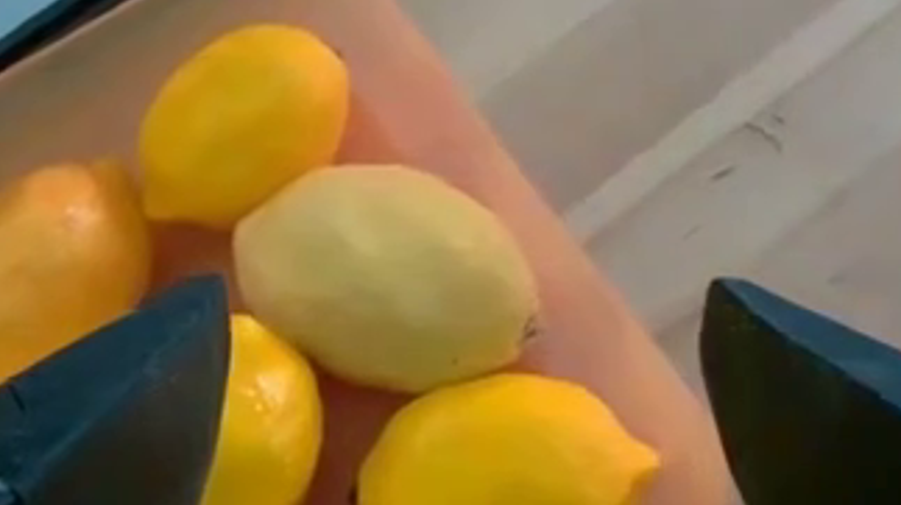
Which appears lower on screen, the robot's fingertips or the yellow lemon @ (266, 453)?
The yellow lemon @ (266, 453) is lower in the 2D image.
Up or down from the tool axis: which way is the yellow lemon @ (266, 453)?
It's down in the gripper's frame.
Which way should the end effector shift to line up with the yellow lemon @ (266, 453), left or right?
From what I can see, left.
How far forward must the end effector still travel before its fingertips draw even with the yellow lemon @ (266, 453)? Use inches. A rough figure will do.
3 in from the fingertips.
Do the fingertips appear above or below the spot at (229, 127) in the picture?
The fingertips appear below the spot at (229, 127) in the picture.
